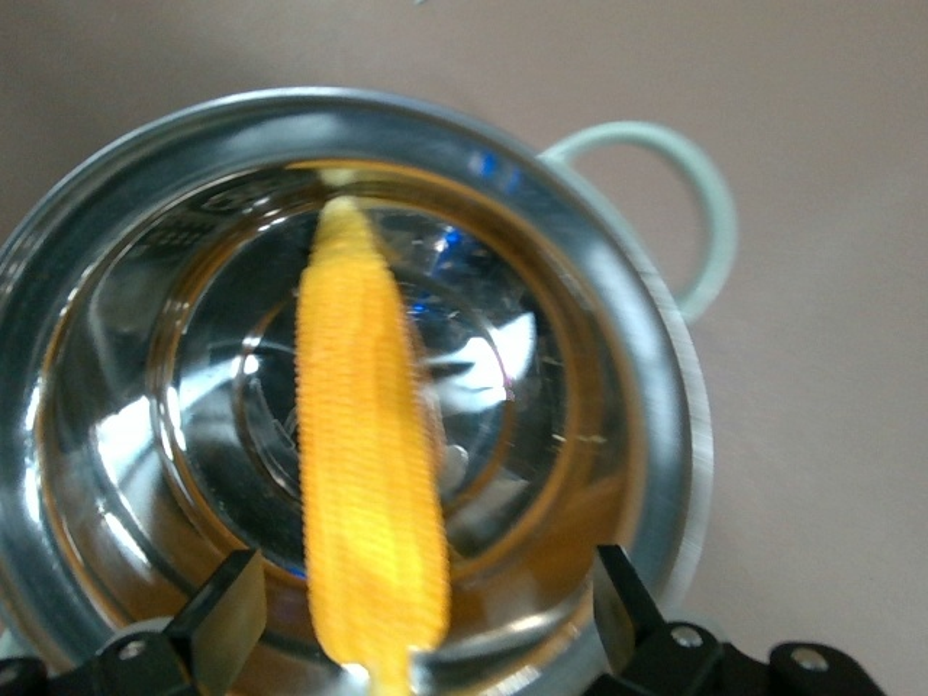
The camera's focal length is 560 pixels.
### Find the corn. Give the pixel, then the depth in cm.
(x=361, y=435), 22 cm

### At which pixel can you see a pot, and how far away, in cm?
(x=670, y=406), 18 cm

